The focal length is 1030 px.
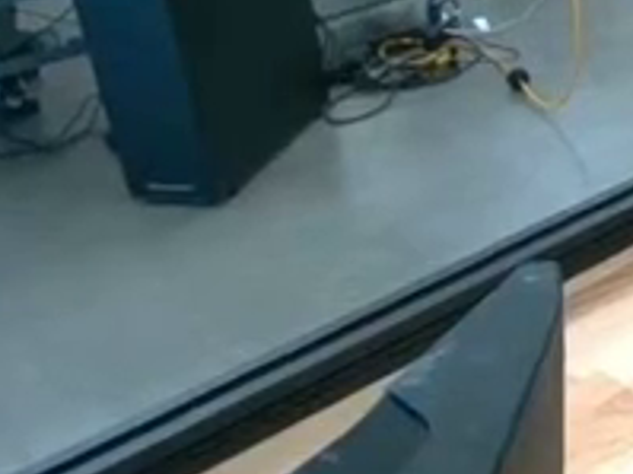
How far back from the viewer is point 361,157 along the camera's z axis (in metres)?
2.469

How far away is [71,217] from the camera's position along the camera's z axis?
8.134ft

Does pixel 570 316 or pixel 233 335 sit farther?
pixel 233 335

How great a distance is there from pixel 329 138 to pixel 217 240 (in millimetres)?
490

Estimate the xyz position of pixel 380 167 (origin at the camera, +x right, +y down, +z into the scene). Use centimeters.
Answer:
(15.2, -16.3, 241.4)

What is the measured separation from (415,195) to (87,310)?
682mm

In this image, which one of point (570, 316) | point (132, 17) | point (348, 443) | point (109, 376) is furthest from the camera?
point (132, 17)

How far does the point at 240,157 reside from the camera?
2.468 m

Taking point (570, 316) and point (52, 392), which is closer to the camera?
point (570, 316)

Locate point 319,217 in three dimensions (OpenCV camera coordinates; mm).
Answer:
(15, -43, 2245)

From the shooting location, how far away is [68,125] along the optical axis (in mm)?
3003

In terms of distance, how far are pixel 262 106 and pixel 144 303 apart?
2.183ft

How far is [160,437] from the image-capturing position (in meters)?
0.365

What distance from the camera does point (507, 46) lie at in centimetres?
295.3

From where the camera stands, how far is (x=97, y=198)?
8.339 ft

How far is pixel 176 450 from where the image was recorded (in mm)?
365

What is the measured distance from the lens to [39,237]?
2.410m

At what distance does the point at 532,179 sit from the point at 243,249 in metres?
0.619

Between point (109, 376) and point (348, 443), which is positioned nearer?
point (348, 443)

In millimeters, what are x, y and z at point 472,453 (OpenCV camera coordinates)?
(10, 14, 67)

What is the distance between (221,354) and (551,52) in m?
1.451

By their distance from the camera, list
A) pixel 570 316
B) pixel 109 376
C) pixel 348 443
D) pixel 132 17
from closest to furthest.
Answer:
1. pixel 348 443
2. pixel 570 316
3. pixel 109 376
4. pixel 132 17

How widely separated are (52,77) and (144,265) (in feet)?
4.281
